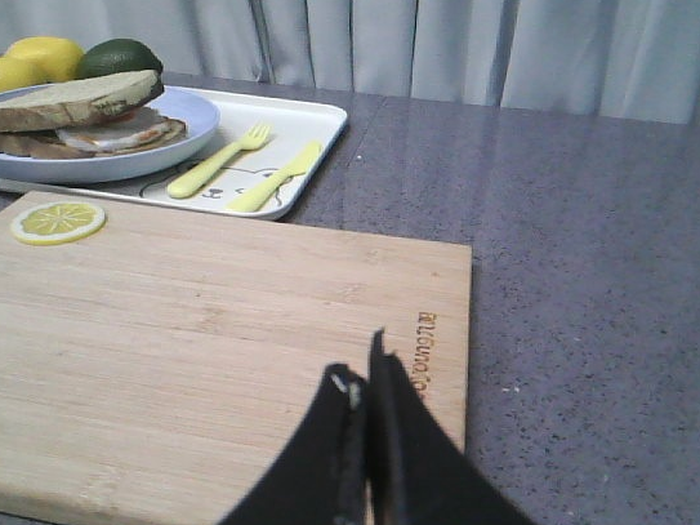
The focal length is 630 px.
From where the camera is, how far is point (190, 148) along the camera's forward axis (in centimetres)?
53.7

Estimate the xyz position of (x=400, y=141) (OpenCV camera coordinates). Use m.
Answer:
(0.052, -0.125, 0.648)

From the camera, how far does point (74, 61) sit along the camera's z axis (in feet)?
2.258

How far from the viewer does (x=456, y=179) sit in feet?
1.878

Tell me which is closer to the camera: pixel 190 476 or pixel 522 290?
pixel 190 476

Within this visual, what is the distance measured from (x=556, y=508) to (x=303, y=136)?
1.470ft

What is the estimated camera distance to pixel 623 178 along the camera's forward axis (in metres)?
0.590

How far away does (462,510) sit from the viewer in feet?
0.230

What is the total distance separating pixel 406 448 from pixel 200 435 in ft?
0.736

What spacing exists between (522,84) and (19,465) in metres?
0.645

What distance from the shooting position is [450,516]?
2.72 inches

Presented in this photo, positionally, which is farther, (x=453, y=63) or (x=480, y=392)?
(x=453, y=63)

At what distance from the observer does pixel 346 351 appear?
34.0cm

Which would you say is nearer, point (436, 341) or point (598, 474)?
point (598, 474)

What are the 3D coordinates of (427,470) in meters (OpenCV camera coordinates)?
(0.009, 0.025, 0.079)

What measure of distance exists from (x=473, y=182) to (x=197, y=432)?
363 millimetres

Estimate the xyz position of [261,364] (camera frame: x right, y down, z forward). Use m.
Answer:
(-0.046, 0.052, 0.329)

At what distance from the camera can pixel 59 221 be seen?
43.9 cm

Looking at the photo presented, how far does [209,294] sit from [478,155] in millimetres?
349

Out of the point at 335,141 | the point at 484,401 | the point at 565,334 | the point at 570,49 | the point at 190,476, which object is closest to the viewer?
the point at 190,476

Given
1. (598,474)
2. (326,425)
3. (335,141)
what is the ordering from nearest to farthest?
(326,425)
(598,474)
(335,141)

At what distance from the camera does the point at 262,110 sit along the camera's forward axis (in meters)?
0.695

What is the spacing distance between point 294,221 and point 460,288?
15.8cm
